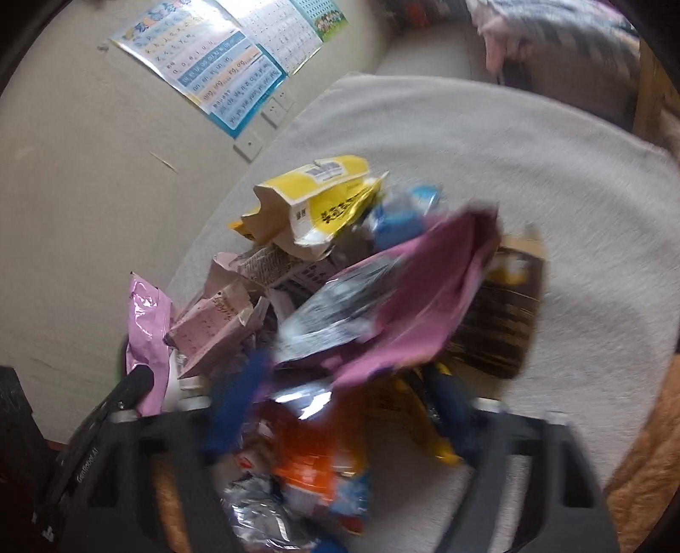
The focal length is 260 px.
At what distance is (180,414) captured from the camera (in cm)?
6.6

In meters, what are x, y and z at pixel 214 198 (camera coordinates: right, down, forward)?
(-0.359, -0.256, 0.658)

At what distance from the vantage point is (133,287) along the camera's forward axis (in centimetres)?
16.8

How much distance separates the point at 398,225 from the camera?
0.467 ft

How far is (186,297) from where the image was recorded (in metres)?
0.333

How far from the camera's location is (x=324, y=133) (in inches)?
12.06

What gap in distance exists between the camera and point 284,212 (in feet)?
0.458

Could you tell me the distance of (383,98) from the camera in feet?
0.906

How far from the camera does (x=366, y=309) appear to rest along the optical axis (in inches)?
4.42

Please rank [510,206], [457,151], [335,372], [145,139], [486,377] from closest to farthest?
1. [335,372]
2. [486,377]
3. [510,206]
4. [457,151]
5. [145,139]

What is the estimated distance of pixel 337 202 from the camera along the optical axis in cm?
16.4

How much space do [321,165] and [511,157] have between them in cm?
16.0

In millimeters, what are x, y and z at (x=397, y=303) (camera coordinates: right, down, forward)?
(24, 7, 109)

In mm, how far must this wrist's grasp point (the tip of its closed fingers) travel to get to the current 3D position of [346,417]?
34

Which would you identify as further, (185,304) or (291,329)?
(185,304)

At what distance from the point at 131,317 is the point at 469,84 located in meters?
0.424

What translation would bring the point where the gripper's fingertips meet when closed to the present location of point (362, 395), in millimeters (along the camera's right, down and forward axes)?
(12, 25, 9)

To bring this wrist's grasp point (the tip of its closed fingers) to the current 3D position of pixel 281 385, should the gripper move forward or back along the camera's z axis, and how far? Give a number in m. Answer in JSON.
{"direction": "back", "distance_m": 0.021}

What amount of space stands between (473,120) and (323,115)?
0.225 m

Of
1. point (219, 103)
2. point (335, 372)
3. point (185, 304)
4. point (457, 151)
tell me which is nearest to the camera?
point (335, 372)

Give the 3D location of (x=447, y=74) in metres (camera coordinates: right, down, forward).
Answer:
(0.542, -1.062, 0.896)

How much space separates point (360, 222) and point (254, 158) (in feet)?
2.446

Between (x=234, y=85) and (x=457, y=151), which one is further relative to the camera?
(x=234, y=85)

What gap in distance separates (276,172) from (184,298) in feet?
0.734

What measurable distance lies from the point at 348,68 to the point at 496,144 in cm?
129.9

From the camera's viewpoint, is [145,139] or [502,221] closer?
[502,221]

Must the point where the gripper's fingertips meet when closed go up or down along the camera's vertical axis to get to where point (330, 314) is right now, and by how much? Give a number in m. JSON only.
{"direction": "up", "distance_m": 0.024}
